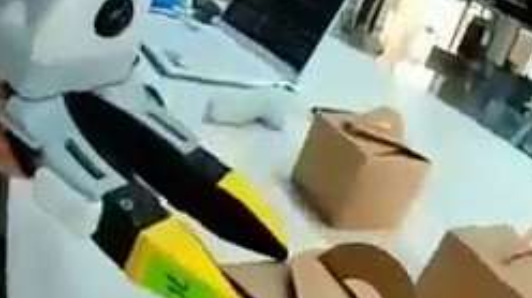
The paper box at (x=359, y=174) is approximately 5.4 in in width.
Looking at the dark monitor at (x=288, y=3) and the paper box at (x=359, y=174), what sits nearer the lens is the paper box.
